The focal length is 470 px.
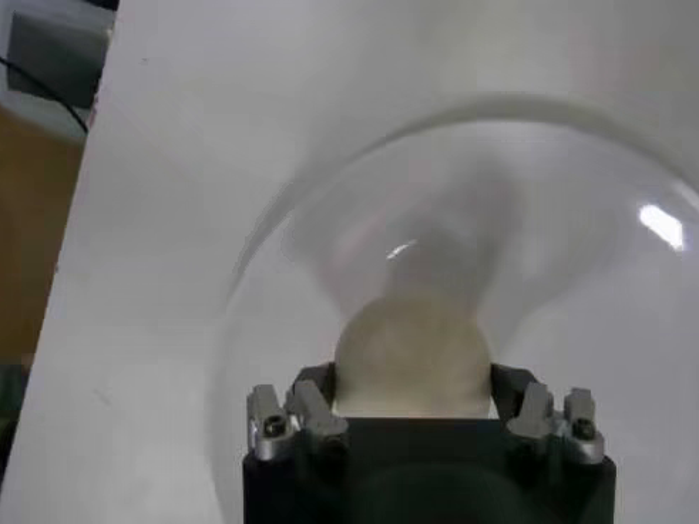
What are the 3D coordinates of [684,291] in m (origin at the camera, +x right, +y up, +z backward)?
(0.189, -0.016, -0.246)

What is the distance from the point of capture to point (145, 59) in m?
0.275

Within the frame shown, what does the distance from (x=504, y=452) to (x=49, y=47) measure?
961mm

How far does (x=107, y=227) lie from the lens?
0.281 m

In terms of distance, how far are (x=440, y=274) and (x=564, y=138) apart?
9.9 cm

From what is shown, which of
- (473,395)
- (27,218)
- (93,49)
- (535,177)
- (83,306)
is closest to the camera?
(473,395)

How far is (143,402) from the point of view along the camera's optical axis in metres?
0.284

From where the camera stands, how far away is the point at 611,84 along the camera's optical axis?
25.4 centimetres

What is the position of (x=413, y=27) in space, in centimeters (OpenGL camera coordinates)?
(3.7, 13.3, -26.3)

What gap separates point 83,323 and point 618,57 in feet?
1.133

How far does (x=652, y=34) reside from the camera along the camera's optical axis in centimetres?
25.0

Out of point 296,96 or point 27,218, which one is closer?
point 296,96

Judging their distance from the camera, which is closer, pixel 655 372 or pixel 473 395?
pixel 473 395

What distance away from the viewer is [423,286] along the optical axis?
264mm

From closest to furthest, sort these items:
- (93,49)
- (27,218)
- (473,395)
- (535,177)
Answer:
(473,395) → (535,177) → (93,49) → (27,218)

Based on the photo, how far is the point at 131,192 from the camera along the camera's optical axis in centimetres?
27.9

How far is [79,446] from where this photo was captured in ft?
0.945

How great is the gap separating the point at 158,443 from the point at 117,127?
0.185 metres

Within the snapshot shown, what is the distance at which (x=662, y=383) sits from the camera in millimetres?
255

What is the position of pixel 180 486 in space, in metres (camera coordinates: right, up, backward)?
(-0.100, -0.133, -0.285)

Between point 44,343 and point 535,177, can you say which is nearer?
point 535,177

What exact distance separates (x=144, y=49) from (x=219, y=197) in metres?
0.094

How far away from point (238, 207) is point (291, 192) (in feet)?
0.103
